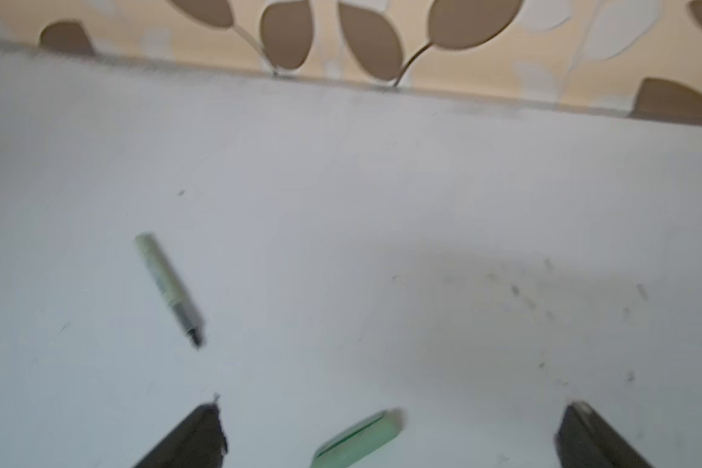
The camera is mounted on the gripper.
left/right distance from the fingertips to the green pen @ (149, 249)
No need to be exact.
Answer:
216 mm left.
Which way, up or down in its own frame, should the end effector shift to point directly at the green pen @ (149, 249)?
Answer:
Down.
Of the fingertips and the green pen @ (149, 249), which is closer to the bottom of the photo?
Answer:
The fingertips.
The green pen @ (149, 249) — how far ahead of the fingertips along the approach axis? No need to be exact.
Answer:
243 mm.
